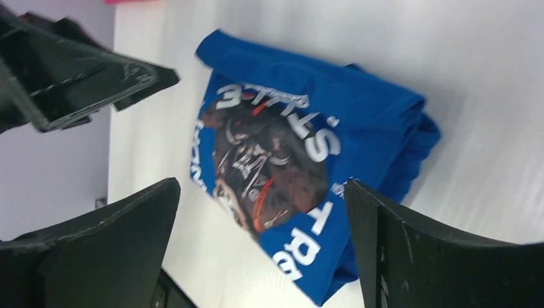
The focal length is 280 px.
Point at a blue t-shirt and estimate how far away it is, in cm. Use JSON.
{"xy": [306, 125], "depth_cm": 25.4}
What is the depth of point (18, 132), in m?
0.591
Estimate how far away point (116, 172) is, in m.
0.654
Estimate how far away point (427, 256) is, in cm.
6.7
